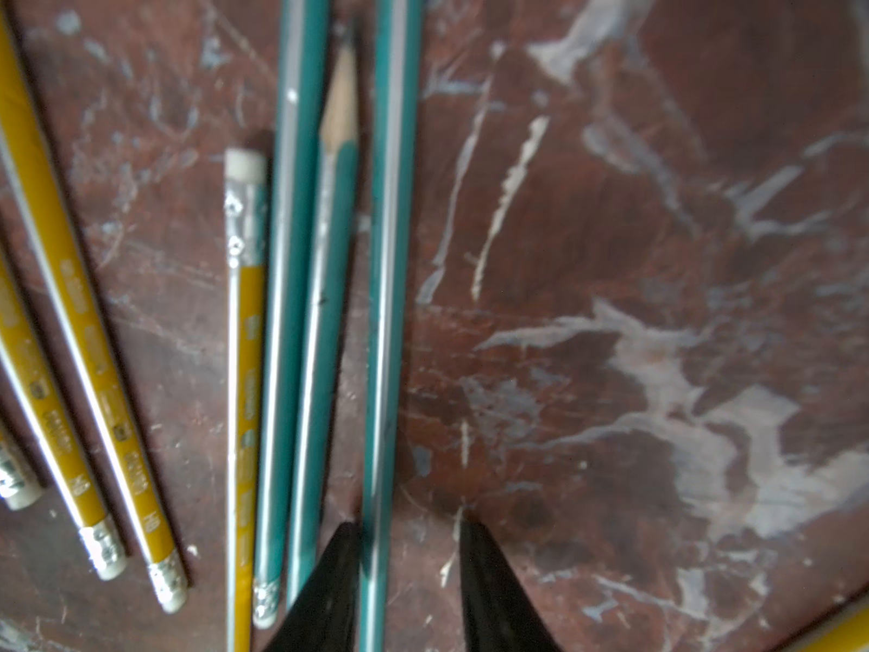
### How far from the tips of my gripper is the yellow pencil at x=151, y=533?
7.2 cm

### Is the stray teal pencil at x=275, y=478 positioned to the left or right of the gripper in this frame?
Left

